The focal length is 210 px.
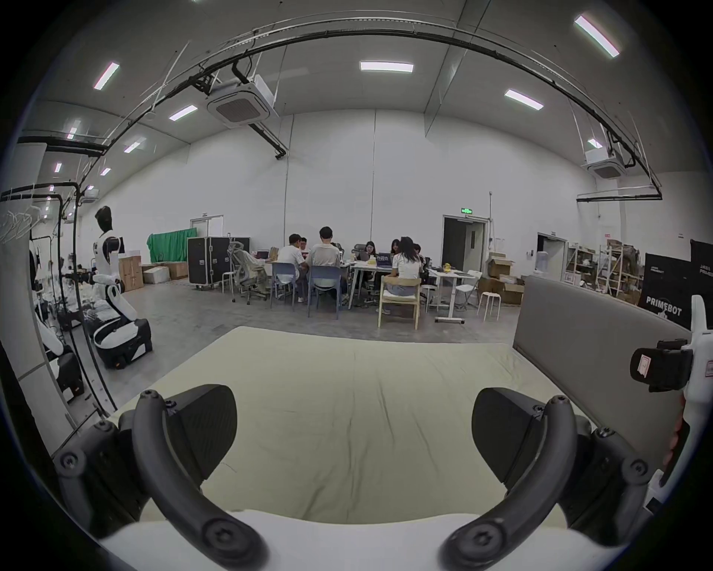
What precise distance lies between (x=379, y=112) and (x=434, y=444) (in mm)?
7458

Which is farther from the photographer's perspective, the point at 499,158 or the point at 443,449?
the point at 499,158

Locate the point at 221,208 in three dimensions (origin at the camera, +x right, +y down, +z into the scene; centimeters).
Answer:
(-464.6, -268.4, 597.6)

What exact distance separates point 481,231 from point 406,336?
5.150 m

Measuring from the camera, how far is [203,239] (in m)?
4.027

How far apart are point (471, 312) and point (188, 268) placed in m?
6.513

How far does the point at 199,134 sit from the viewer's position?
5082 millimetres

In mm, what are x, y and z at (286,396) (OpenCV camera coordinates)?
(-290, 452, 766)

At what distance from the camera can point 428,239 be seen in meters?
5.769

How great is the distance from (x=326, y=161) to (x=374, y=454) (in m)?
6.599

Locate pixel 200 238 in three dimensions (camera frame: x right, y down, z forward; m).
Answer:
(-3.684, -1.143, 4.022)

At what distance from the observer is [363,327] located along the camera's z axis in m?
2.916

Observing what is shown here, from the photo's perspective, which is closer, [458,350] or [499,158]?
[458,350]

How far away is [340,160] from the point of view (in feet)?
17.995

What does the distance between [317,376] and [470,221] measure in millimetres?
6385

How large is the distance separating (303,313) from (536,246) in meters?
7.590

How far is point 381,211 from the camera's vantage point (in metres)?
5.712

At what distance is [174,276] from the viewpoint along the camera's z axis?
17.675 feet

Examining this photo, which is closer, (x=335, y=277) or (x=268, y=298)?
(x=335, y=277)

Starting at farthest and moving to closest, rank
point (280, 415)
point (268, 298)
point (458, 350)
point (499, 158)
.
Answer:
point (499, 158) > point (268, 298) > point (458, 350) > point (280, 415)

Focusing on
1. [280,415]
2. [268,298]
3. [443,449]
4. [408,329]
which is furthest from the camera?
[268,298]

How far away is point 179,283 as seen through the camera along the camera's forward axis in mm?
4983

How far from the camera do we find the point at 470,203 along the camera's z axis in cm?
545.9
